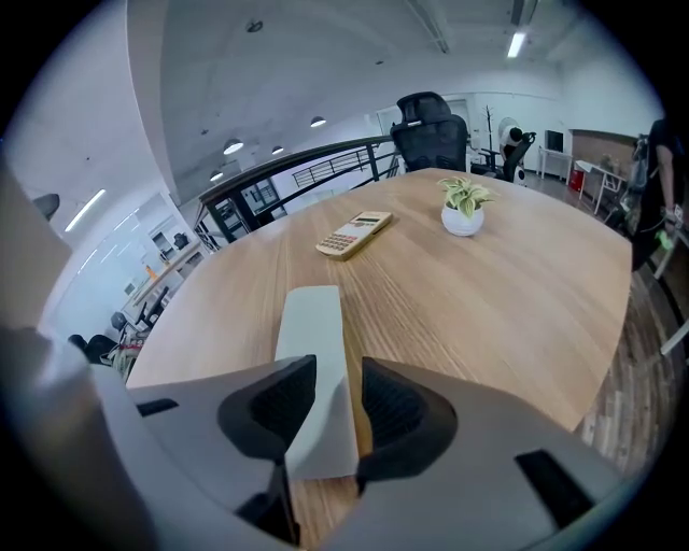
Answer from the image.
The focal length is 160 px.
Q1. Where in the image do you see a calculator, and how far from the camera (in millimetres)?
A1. 354,232, 274 millimeters

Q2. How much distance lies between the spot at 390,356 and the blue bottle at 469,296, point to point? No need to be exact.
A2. I can't answer that: there isn't a blue bottle in the photo.

